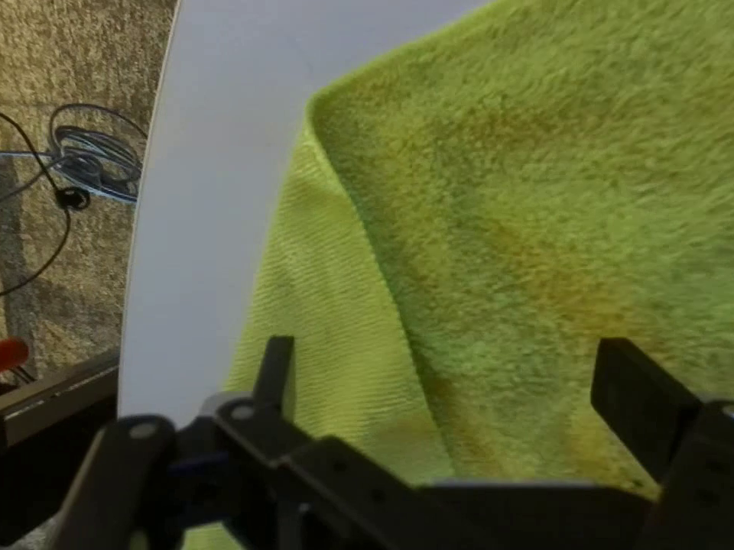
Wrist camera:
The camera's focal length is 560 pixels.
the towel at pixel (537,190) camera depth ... 0.170 m
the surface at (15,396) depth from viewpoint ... 0.332 m
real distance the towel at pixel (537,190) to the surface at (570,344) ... 0.049 m
